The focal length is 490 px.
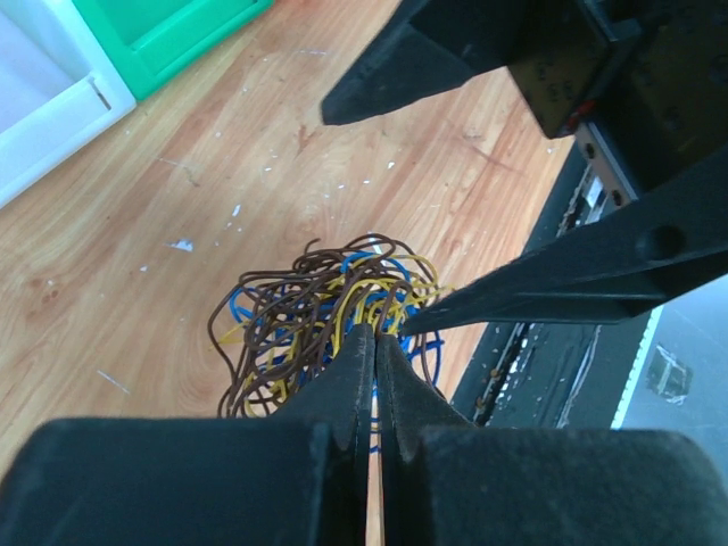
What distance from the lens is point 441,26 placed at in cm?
16.2

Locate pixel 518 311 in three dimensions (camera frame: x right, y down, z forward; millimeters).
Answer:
(49, 12, 155)

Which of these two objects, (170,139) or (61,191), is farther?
(170,139)

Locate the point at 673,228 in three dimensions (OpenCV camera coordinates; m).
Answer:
(0.069, -0.010, 0.106)

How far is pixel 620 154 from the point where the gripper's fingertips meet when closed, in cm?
10.3

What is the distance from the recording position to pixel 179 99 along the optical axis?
33.5 cm

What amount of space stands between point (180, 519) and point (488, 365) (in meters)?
0.392

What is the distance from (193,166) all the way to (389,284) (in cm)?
20.5

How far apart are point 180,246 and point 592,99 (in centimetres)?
25.7

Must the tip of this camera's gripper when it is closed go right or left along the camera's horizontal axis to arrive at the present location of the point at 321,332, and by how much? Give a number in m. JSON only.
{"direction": "left", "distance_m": 0.019}

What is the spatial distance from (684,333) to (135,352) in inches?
19.42

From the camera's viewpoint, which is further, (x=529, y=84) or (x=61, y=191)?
(x=61, y=191)

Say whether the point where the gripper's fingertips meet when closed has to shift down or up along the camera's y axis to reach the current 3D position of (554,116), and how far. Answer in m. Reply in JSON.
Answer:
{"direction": "up", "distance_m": 0.076}

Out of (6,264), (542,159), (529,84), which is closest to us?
(529,84)

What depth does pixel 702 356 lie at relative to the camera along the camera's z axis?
48.4cm

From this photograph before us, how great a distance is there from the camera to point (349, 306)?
179mm

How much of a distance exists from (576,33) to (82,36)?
0.243 metres

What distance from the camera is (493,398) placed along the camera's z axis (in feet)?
1.305

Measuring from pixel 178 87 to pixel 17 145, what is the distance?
11.1 cm

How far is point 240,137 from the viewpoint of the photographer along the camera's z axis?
347 mm

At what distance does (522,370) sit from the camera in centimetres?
40.8

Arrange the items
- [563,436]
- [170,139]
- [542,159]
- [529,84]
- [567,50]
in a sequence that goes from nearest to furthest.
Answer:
[563,436]
[567,50]
[529,84]
[170,139]
[542,159]

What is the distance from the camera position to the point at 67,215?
30.2 centimetres

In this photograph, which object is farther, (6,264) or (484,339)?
(484,339)

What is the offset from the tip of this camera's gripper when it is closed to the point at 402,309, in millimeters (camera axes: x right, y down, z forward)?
(11, -6, 37)

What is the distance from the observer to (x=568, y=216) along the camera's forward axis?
450 millimetres

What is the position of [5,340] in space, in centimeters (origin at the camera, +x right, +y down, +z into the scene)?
(-20.4, 3.9, 28.2)
